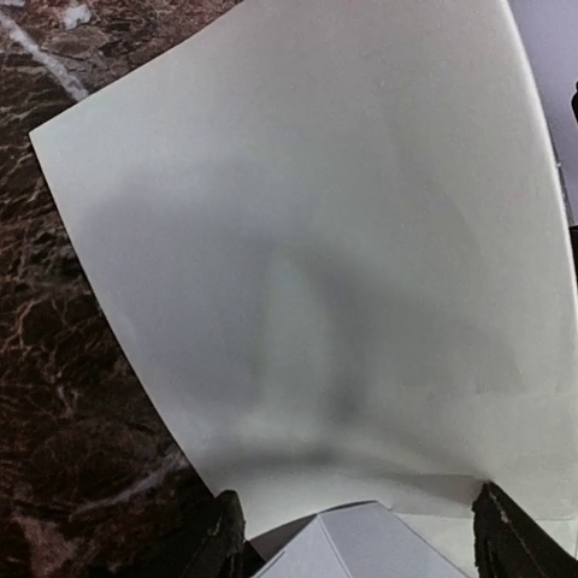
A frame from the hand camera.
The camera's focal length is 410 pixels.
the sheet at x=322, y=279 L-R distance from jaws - 9 millimeters left
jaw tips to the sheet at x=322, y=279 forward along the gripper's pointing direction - 28 millimeters
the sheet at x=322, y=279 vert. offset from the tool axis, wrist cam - 49 millimeters up
